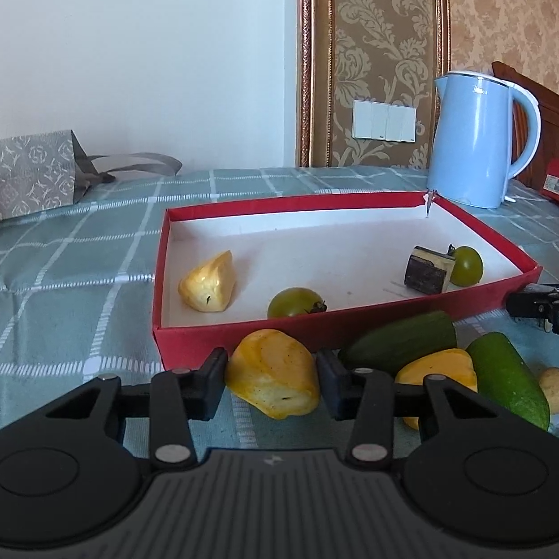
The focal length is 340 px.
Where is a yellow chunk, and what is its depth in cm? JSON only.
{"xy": [271, 373], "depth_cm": 12.8}
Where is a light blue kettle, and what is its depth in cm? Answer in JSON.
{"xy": [471, 171], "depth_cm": 47.6}
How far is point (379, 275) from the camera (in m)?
0.279
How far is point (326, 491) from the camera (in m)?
0.050
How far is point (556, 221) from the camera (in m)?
0.471
